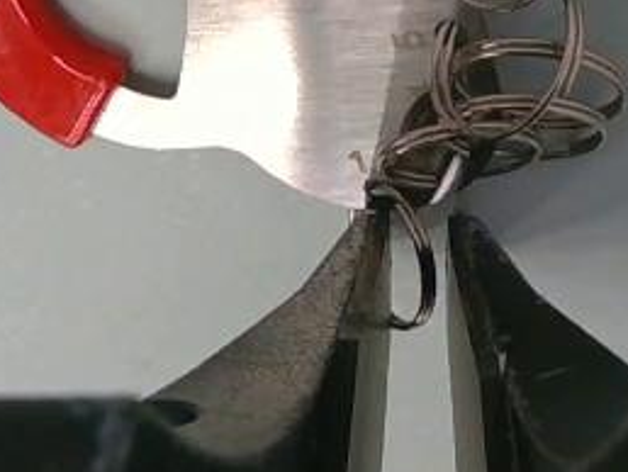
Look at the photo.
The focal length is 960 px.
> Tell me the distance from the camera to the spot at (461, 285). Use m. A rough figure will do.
0.12 m.
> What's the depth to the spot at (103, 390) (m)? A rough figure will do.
0.22 m or so.
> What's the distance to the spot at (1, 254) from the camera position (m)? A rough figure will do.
Estimated at 0.19 m.
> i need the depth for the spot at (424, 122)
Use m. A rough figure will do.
That's 0.13 m.
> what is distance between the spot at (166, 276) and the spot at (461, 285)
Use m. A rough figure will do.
About 0.08 m.
